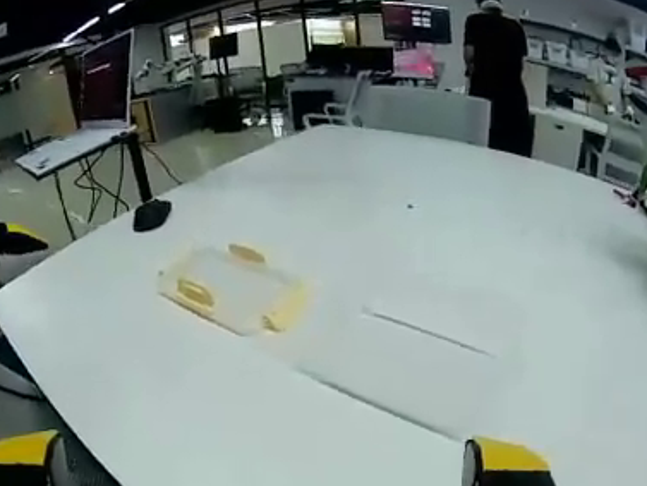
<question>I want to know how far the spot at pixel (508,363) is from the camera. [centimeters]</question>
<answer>About 32.3 centimeters.</answer>
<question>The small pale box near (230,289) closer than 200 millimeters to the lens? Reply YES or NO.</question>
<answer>NO.</answer>
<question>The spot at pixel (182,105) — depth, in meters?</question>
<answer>About 4.789 meters.</answer>
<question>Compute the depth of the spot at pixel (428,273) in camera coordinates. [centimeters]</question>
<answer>About 46.1 centimeters.</answer>
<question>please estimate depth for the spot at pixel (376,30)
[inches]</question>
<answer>About 186.9 inches.</answer>
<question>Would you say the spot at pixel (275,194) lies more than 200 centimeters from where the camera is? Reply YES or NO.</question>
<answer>NO.</answer>
